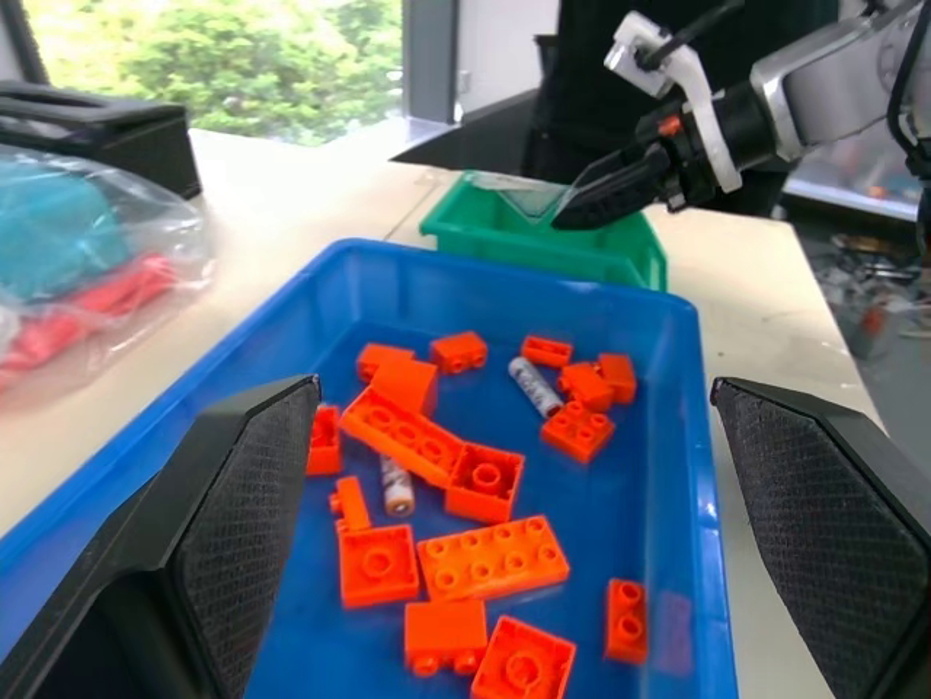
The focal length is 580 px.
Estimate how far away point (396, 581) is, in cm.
22.0
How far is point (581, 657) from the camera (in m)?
0.210
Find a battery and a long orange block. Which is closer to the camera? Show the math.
Battery: at (534, 386), depth ≈ 32.4 cm
Long orange block: at (515, 557), depth ≈ 22.9 cm
Compare the depths: 22.9 < 32.4
Closer: long orange block
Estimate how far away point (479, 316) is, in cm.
36.5
